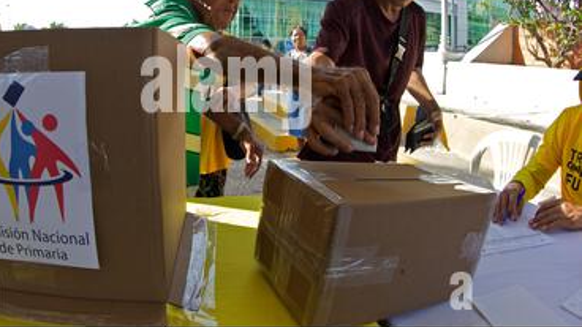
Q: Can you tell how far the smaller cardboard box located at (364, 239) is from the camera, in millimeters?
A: About 1009 millimeters.
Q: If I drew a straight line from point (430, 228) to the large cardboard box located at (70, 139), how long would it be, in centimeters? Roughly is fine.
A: About 60 centimeters.
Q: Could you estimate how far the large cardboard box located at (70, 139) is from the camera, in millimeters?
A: About 999 millimeters.
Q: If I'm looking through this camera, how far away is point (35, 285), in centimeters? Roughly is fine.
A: About 108 centimeters.
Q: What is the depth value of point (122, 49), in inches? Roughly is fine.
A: About 38 inches.
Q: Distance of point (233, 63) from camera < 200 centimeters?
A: Yep.
